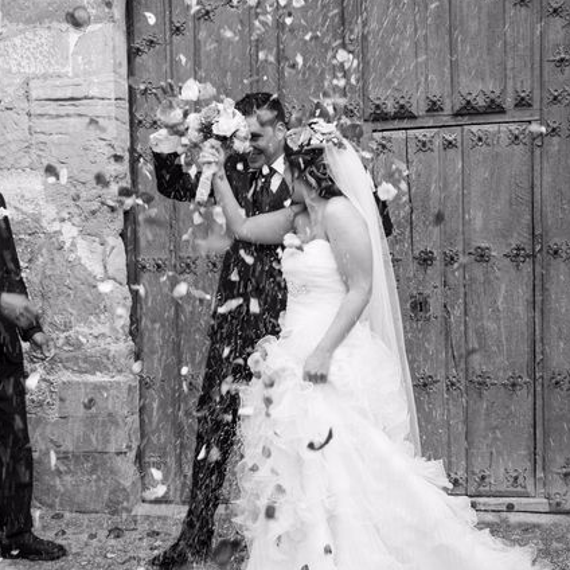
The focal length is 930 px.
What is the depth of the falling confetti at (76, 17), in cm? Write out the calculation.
Edges: (65, 17), (91, 17)
Real size ≈ 12.4 cm
Size in the image = 91 − 65 = 26 px
Depth = focal length × real size / size in the image = 930 × 12.4 / 26 = 443.5 cm
